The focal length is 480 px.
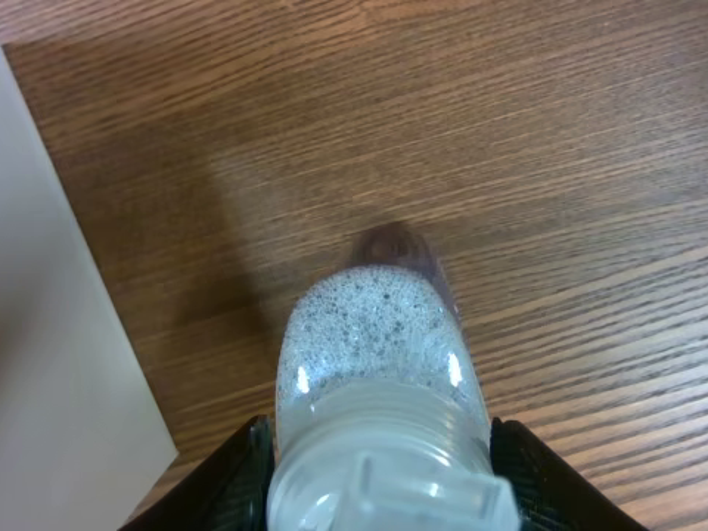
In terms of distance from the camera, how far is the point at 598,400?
0.660 ft

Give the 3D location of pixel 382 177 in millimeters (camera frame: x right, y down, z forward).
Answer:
(12, -35, 193)

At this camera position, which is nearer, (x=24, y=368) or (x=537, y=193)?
(x=24, y=368)

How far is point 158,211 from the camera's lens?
204mm

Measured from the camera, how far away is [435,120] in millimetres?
188

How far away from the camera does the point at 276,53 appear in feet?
0.62

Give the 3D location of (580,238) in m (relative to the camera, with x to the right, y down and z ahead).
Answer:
(0.094, -0.011, 0.190)

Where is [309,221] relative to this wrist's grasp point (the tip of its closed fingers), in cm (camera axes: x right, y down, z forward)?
(-2.6, -5.2, 10.5)

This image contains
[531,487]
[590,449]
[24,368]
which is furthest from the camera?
[590,449]

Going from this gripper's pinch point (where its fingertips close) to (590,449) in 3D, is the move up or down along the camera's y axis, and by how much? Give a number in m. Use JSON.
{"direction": "down", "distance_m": 0.048}

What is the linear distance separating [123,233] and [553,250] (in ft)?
0.59

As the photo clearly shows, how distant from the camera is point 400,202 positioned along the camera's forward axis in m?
0.20

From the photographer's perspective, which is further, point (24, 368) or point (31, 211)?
point (31, 211)

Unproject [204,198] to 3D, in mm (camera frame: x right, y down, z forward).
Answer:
(-61, -27, 201)

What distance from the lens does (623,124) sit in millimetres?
181

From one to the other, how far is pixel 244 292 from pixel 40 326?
7.1 centimetres

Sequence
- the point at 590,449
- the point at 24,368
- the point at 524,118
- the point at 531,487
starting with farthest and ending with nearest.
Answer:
the point at 590,449, the point at 524,118, the point at 24,368, the point at 531,487

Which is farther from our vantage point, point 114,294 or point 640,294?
point 114,294

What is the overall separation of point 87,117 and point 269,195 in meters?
0.08

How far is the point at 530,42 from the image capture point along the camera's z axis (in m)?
0.18

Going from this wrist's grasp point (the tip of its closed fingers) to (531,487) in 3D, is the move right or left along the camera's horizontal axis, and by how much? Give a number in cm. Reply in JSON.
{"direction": "right", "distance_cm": 1.8}

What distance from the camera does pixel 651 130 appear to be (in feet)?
0.59

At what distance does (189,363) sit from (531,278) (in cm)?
15.1

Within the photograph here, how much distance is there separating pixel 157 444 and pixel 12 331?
0.08m

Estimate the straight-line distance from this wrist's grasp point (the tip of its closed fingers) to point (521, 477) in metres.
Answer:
0.03

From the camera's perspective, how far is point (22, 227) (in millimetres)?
181

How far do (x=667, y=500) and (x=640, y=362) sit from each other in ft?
0.23
